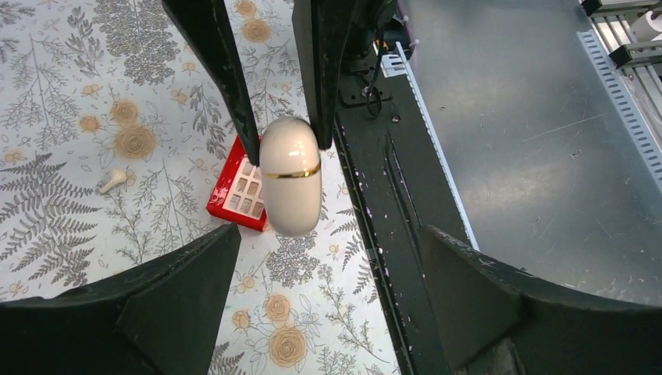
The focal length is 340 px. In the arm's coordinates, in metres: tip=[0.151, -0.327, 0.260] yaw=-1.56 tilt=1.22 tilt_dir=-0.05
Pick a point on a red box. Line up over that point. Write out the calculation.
Red box: at (235, 205)
Where the gripper would land: (295, 279)
Offset right in the image ≈ -0.072 m
Offset up in the image ≈ 0.083 m
Image right, in the arm's axes = (cos(yaw), sin(yaw)) = (cos(-1.56), sin(-1.56)) = (0.011, -1.000)
Image up, in the arm's axes = (-sin(yaw), cos(yaw)) = (1.000, 0.011)
Move = offset right × image right + offset up × image up = -0.072 × (0.011, -1.000) + 0.083 × (1.000, 0.011) = (0.082, 0.073) m
Target = tip + move = (0.151, -0.327) + (0.082, 0.073) = (0.233, -0.254) m
Distance to move = √(0.082² + 0.073²) = 0.110 m
Lined up before moving (within 0.02 m)? 0.110 ≥ 0.02, so no
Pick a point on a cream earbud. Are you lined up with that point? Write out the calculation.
Cream earbud: at (290, 162)
Where the gripper would land: (295, 279)
Offset right in the image ≈ -0.019 m
Offset up in the image ≈ 0.017 m
Image right, in the arm's axes = (cos(yaw), sin(yaw)) = (cos(-1.56), sin(-1.56)) = (0.011, -1.000)
Image up, in the arm's axes = (-sin(yaw), cos(yaw)) = (1.000, 0.011)
Move = offset right × image right + offset up × image up = -0.019 × (0.011, -1.000) + 0.017 × (1.000, 0.011) = (0.017, 0.019) m
Target = tip + move = (0.151, -0.327) + (0.017, 0.019) = (0.168, -0.308) m
Distance to move = √(0.017² + 0.019²) = 0.025 m
Lined up (within 0.02 m)? 0.025 ≥ 0.02, so no
